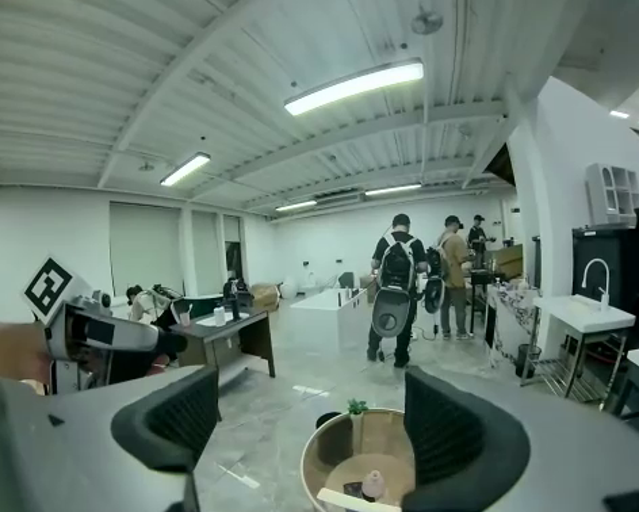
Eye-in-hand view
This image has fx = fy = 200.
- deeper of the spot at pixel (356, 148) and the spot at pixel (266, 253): the spot at pixel (266, 253)
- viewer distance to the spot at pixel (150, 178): 10 ft
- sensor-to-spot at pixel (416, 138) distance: 9 ft
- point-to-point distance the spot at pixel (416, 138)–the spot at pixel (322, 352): 11 ft
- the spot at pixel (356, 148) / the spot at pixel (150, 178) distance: 12 ft
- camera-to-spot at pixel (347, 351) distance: 8 ft
